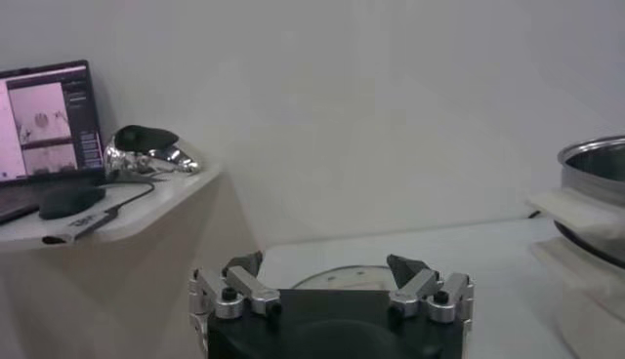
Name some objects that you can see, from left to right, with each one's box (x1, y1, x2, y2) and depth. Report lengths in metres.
1. laptop: [0, 60, 104, 224]; 0.683 m
2. black computer mouse: [39, 186, 105, 219]; 0.468 m
3. black and silver object: [104, 125, 201, 180]; 0.625 m
4. stainless steel pot: [559, 136, 625, 206]; 0.380 m

